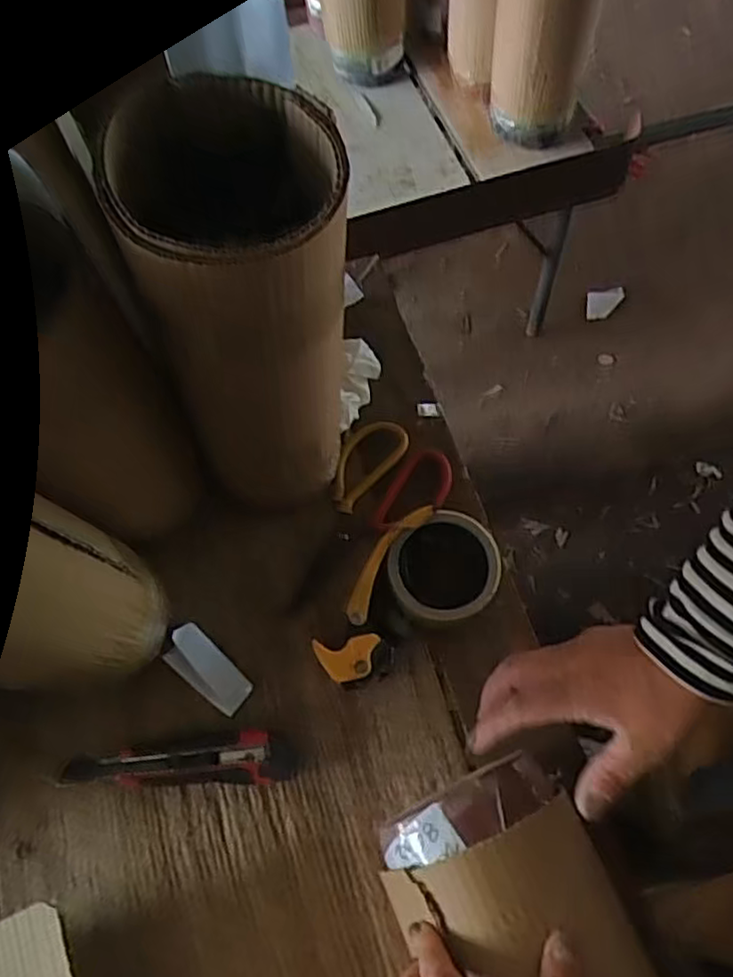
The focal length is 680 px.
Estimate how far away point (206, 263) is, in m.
0.424
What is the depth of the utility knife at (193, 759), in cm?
54.3
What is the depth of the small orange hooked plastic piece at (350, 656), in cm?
51.7
